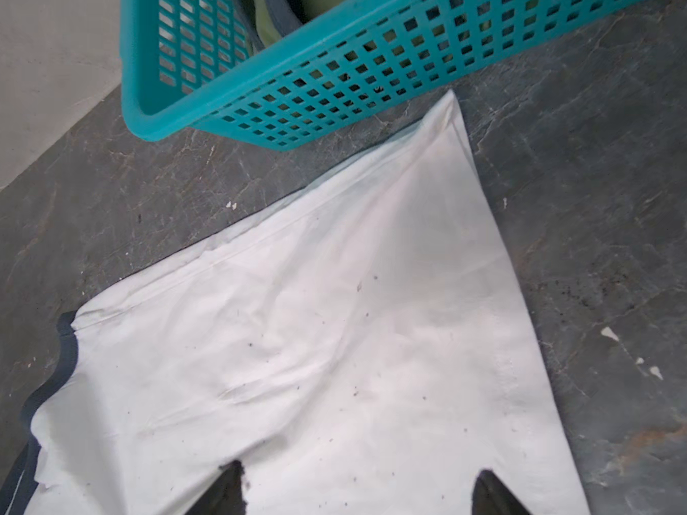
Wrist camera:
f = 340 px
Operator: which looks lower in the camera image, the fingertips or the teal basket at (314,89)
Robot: the fingertips
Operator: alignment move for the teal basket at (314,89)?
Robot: 2 cm left; 9 cm up
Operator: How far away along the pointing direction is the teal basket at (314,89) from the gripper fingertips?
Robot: approximately 16 cm
